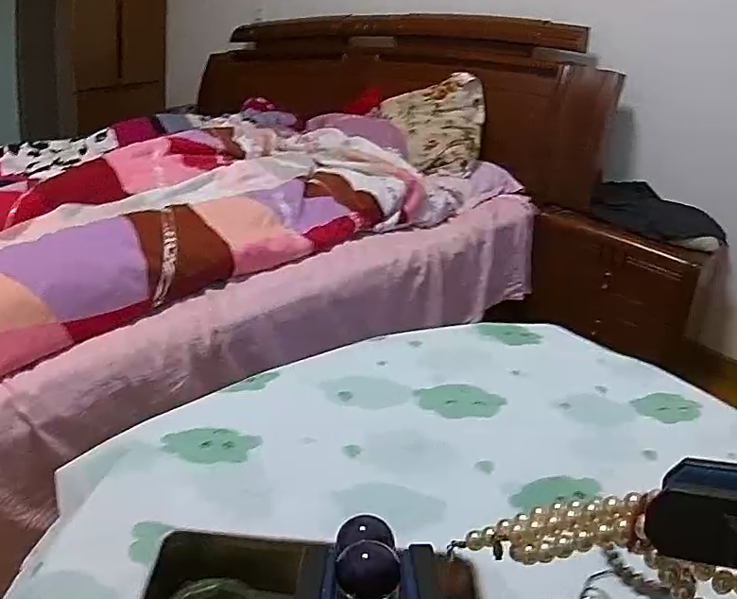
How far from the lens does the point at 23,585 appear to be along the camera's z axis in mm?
261

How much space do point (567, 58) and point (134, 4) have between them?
2.574m

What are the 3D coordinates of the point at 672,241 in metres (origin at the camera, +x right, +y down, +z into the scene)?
(0.881, -0.203, 1.539)

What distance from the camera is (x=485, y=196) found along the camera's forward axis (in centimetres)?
172.0

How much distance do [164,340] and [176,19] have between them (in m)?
3.095

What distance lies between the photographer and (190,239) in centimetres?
100.3

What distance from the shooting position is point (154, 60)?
3.275 metres

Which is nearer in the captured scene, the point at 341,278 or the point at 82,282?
the point at 82,282

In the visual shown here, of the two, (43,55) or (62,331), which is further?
(43,55)

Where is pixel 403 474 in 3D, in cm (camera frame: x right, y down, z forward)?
(2.3, 11.3, 36.3)

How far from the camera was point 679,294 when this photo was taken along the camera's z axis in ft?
4.778

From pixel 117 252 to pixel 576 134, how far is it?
1409 millimetres

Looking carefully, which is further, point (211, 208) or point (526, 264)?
point (526, 264)

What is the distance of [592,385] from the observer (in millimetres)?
473

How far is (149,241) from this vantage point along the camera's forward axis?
943 mm

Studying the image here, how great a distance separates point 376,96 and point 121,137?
981 mm

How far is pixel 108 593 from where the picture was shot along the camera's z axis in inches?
9.74
